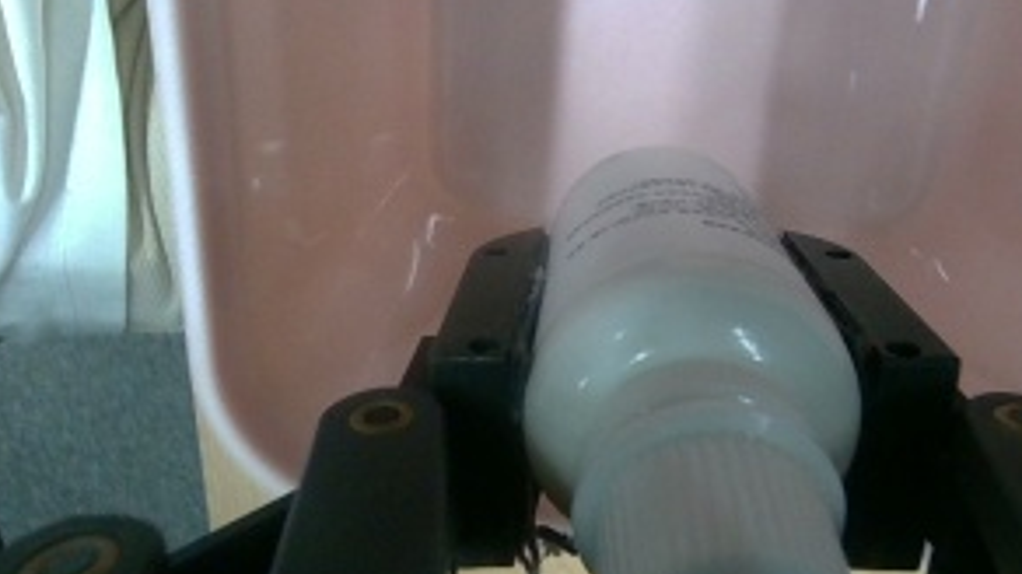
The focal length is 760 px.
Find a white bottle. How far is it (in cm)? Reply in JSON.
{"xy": [691, 411], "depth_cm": 6.4}
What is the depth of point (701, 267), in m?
0.07
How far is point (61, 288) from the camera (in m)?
0.28
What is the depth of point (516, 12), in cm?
20.1
